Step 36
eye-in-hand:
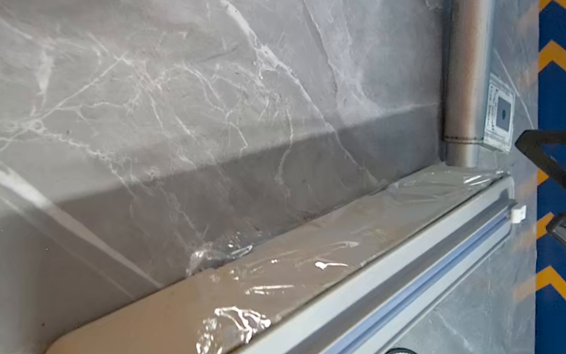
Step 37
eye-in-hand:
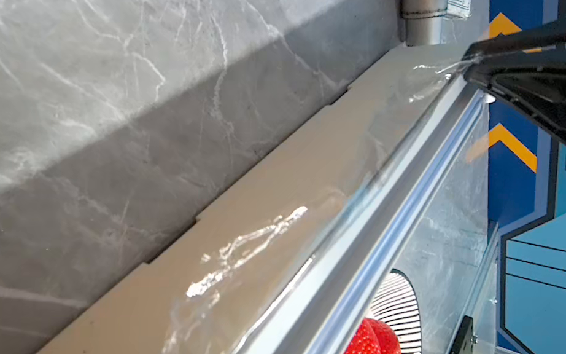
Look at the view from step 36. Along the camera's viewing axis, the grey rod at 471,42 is 39cm out.
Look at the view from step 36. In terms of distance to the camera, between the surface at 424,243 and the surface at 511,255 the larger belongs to the surface at 511,255.
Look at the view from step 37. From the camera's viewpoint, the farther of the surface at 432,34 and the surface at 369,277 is the surface at 432,34.
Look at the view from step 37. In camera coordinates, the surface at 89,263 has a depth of 14cm.
